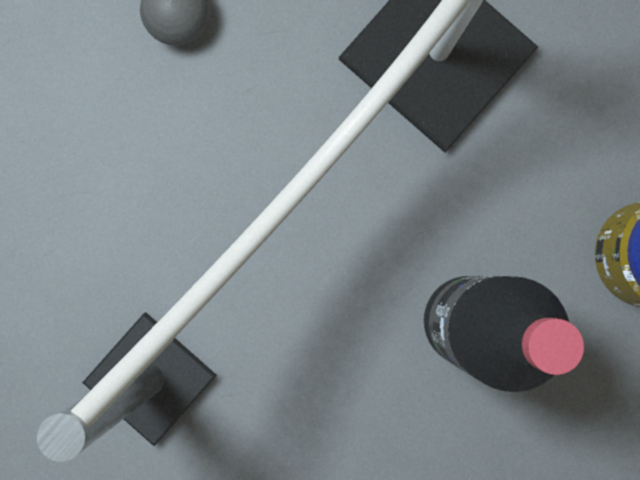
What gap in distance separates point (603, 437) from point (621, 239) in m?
0.180

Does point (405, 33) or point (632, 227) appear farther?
point (405, 33)

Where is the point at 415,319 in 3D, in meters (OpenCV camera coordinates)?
(0.080, 0.067, 0.845)

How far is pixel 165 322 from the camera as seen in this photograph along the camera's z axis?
59.2 cm

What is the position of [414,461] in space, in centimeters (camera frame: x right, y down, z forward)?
(7.9, 18.6, 84.1)

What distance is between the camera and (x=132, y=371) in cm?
57.0

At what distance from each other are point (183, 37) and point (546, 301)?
14.55 inches

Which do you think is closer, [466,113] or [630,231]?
[630,231]

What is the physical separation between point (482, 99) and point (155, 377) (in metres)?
0.351

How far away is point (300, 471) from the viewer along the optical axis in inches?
33.07

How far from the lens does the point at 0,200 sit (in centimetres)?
84.5

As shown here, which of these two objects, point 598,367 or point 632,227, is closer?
point 632,227

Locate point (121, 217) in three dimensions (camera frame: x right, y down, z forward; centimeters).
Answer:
(-16.7, -1.9, 84.6)

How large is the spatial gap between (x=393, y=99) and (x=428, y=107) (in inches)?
1.18

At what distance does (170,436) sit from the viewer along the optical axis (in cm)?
84.0

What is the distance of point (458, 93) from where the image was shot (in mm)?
837

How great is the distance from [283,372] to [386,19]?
0.308m

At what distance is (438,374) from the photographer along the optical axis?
0.844 m

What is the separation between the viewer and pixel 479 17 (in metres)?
0.839

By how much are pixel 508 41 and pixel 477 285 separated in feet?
0.852

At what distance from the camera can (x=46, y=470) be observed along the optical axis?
83.8cm
